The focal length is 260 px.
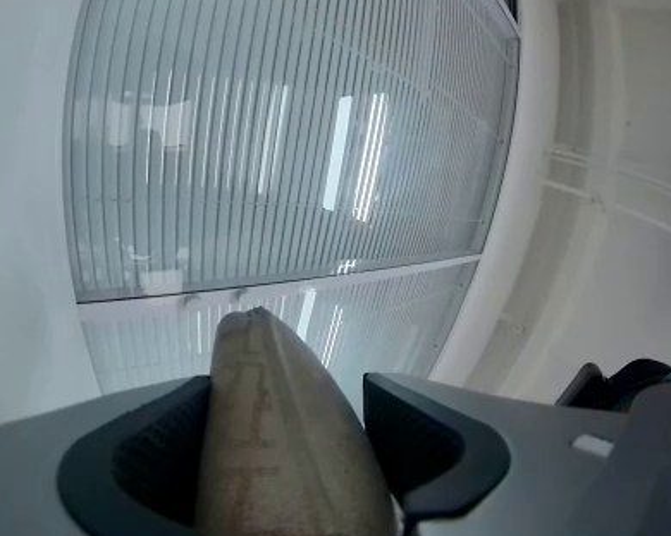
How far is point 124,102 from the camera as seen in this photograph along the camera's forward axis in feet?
0.80

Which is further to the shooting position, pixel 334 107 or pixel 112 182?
pixel 334 107

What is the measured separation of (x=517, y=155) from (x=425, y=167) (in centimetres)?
85.0

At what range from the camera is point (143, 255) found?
1.126 feet

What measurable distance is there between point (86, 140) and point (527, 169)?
78.28 inches

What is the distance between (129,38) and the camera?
8.17 inches

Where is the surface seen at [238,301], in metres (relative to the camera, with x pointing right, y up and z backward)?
(-0.183, -0.066, -0.469)

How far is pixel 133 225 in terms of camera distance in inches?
12.49

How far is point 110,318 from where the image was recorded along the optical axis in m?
0.32

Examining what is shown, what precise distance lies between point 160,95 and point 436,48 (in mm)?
761

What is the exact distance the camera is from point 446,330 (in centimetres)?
144.7

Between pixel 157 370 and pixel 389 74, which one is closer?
pixel 157 370

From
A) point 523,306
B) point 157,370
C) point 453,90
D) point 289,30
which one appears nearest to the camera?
point 289,30

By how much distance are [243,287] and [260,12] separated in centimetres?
49.3

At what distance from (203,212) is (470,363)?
2603 mm

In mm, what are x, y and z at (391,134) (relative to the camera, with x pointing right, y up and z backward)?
(150, 334, -615)

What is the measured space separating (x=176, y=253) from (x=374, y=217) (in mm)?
489

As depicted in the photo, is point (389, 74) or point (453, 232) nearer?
point (389, 74)

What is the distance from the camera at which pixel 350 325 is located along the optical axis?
0.80 meters

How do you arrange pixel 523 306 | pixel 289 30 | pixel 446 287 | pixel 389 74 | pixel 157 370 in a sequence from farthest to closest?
pixel 523 306 > pixel 446 287 > pixel 389 74 > pixel 157 370 > pixel 289 30

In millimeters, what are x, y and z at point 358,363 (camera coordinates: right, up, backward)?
(91, -352, -946)

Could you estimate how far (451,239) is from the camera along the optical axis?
1076 mm

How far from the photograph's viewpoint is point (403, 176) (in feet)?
2.32
